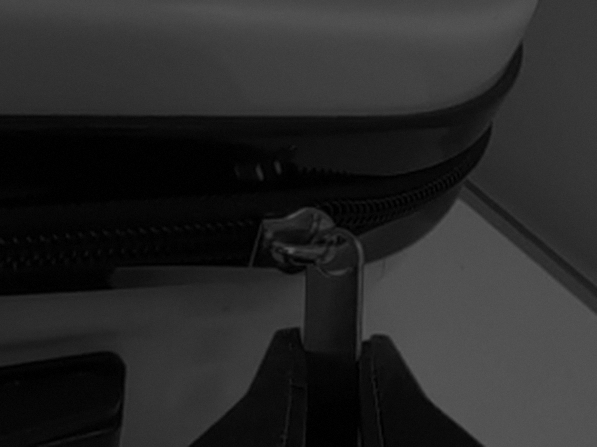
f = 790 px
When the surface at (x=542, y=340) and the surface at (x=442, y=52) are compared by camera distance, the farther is the surface at (x=542, y=340).
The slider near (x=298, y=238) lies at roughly 13.6 centimetres from the camera.
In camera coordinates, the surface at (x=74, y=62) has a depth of 12.0 centimetres.
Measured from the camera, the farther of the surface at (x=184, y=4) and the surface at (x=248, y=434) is the surface at (x=184, y=4).
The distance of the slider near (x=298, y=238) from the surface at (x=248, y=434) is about 4.7 centimetres.
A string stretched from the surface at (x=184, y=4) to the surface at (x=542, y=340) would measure 24.7 centimetres.
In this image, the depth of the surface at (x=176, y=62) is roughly 12.4 centimetres.
